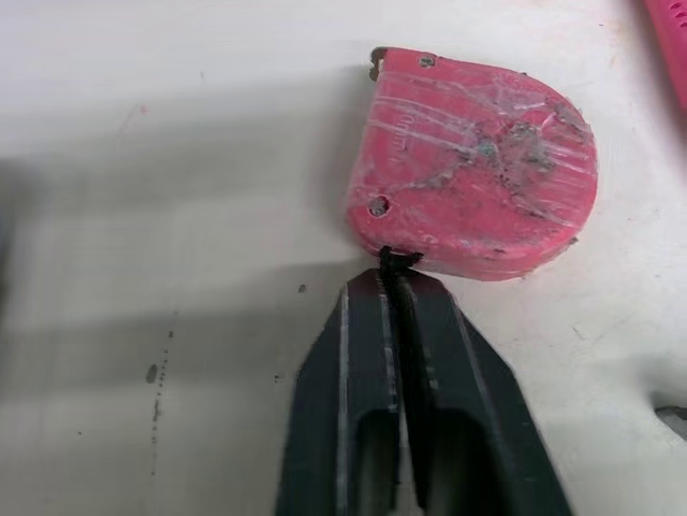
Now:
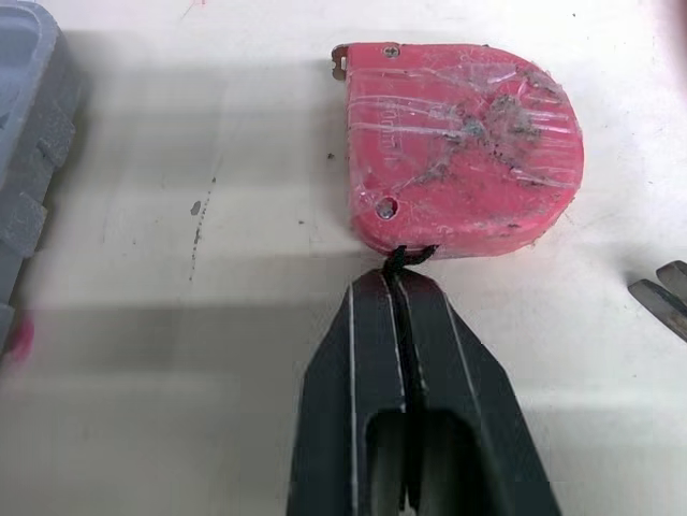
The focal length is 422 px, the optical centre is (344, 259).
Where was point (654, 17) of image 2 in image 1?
[627, 90]
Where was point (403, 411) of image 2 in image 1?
on the gripper
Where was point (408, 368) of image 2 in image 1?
on the gripper
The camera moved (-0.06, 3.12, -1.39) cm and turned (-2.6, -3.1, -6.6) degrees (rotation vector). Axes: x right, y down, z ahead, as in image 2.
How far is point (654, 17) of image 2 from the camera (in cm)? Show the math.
Same point in image 1: (627, 90)
Lens distortion: small
With the camera's turn undone = (627, 90) rotated by (2.6, 3.1, 6.6) degrees = (687, 97)
Parallax in y = 97 - 17 = 80 px
Pixels from centre = 97 - 259 = -162 px
Depth = (focal length * move down - pixels from centre * move ahead) / parallax = (422 * 3.12 - (-162) * (-1.39)) / 80 = (1316.64 - 225.18) / 80 = 1091.46 / 80 = 13.6 cm
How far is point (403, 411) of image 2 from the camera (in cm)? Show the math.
Same point in image 1: it moves with the camera, so can't triangulate
Depth: about 5.8 cm
